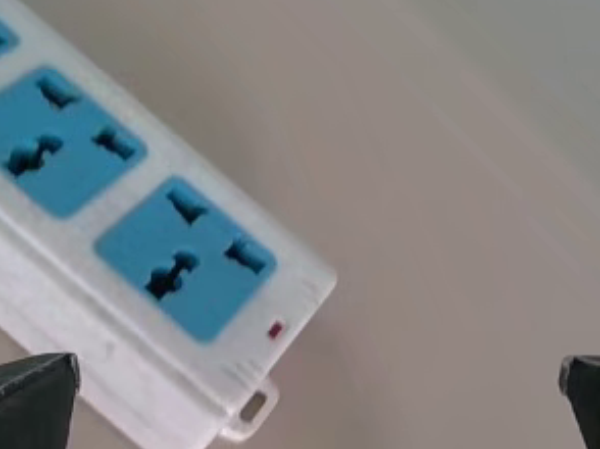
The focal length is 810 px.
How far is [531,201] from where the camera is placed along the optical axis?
1.118ft

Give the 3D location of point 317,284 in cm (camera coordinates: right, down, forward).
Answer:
(0.4, 1.5, 20.2)

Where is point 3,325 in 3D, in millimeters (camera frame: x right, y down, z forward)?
(-70, 24, 186)

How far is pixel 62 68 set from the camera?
0.202 m

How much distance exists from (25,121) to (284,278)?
0.071 metres

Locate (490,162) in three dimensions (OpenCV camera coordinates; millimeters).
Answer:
(79, -25, 341)

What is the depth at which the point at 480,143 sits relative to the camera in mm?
344

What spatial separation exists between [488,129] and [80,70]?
0.658 ft

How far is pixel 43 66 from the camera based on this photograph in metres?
0.199

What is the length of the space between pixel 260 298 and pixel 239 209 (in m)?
0.025

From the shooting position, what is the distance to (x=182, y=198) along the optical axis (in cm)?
19.8

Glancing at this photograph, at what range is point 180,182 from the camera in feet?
0.650

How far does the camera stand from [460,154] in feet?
1.090

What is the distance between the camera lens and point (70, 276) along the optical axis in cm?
17.1

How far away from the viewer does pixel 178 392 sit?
0.170 m
